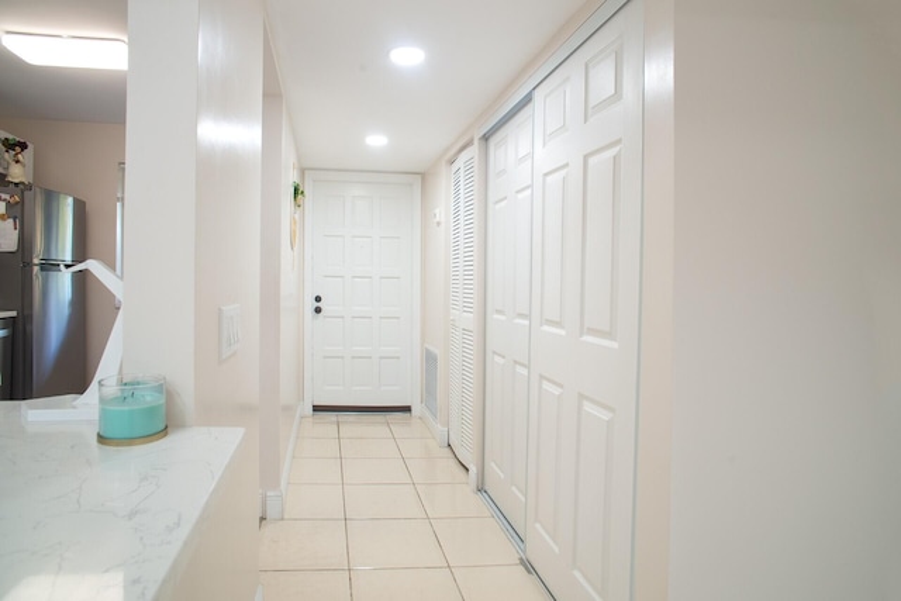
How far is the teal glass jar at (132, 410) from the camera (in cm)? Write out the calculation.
Endpoints: (97, 410), (166, 410)
Physical size ≈ 12.2 cm
Apparent size = 166 − 97 = 69 px
Focal length ≈ 540 px
Depth = focal length × physical size ÷ apparent size = 540 × 12.2 ÷ 69 = 95.5 cm
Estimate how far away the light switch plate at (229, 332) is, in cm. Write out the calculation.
Endpoints: (228, 305), (228, 357)
Physical size ≈ 13.8 cm
Apparent size = 357 − 305 = 52 px
Depth = focal length × physical size ÷ apparent size = 540 × 13.8 ÷ 52 = 143.3 cm
